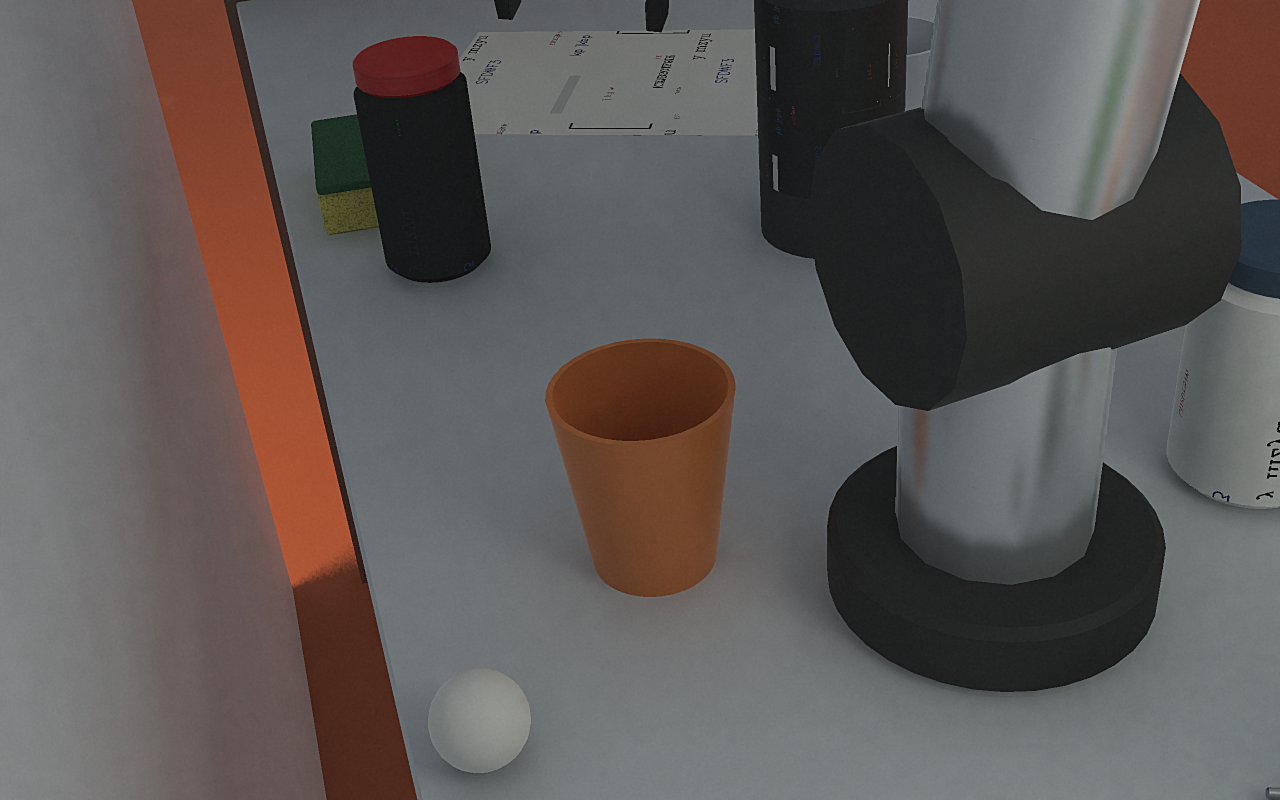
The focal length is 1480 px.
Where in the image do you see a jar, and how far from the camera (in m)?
(421, 158), 0.857 m

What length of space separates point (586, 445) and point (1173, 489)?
11.27 inches

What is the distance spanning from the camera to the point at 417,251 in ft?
2.92

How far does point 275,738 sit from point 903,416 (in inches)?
26.36

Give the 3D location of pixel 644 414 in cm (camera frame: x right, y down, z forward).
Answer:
(0.2, 0.7, 67.5)

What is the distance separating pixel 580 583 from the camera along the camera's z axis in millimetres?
668

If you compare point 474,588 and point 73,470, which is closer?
point 73,470

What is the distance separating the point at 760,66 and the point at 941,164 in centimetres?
38.6

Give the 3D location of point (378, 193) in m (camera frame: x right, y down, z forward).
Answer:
(-0.156, -0.123, 0.882)

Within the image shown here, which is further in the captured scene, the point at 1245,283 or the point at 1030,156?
the point at 1245,283

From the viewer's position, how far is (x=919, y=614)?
58.6cm

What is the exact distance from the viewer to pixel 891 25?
827mm

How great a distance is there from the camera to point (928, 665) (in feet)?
1.95

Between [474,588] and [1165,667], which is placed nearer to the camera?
[1165,667]

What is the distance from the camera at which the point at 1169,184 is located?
510 mm

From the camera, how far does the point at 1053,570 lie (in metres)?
0.59

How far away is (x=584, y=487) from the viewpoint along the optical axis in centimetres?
62.6

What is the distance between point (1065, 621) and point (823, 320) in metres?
0.30
